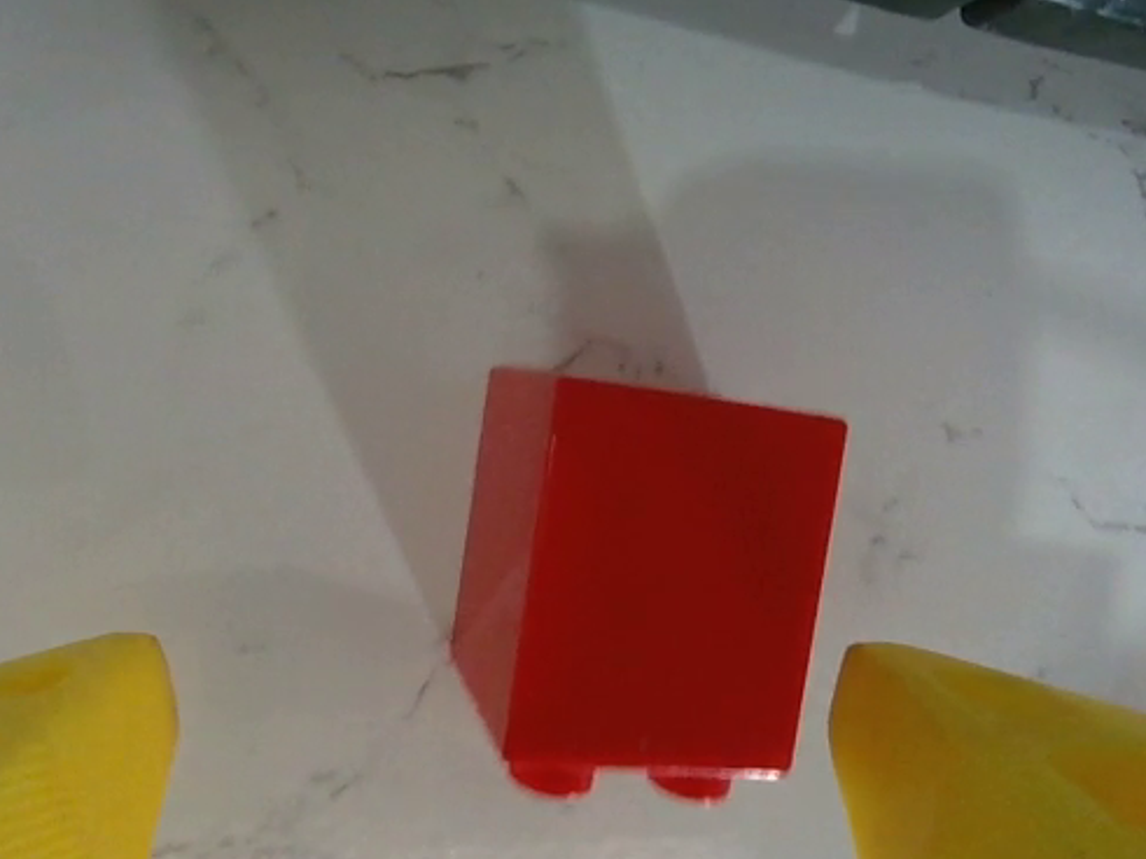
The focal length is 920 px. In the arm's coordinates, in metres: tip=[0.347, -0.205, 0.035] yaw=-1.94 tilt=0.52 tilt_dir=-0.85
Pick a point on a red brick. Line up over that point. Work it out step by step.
Red brick: at (650, 580)
Where the gripper would land: (503, 687)
Error right in the image ≈ 0.013 m
Error up in the image ≈ 0.013 m
Image right, in the arm's axes = (cos(yaw), sin(yaw)) = (cos(-1.94), sin(-1.94)) = (-0.361, -0.933)
Image up, in the arm's axes = (-sin(yaw), cos(yaw)) = (0.933, -0.361)
Move = error right × image right + error up × image up = 0.013 × (-0.361, -0.933) + 0.013 × (0.933, -0.361) = (0.007, -0.017) m
New position = tip + move = (0.347, -0.205) + (0.007, -0.017) = (0.354, -0.222) m
Length of the move = √(0.007² + (-0.017)²) = 0.018 m
Lined up to begin with (within 0.02 m)? 0.018 < 0.02, so yes
